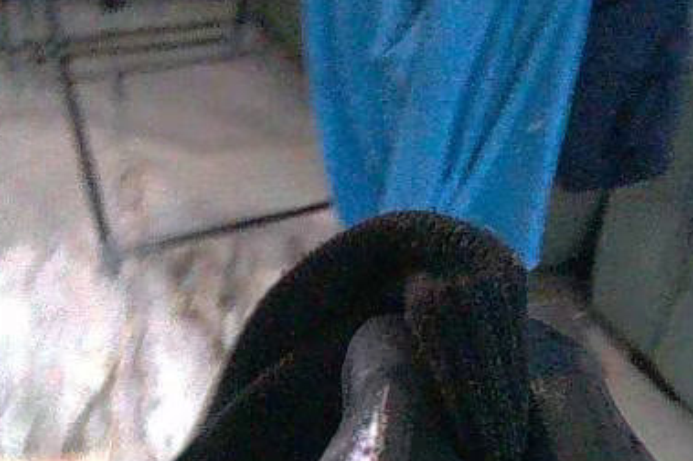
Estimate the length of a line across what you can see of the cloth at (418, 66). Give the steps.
Real size ≈ 33.7 cm
Edge pixels: (308, 66), (576, 66)
Apparent size = 576 − 308 = 268 px
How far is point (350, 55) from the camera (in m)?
0.895
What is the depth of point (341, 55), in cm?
91.4
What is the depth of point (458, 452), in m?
0.061
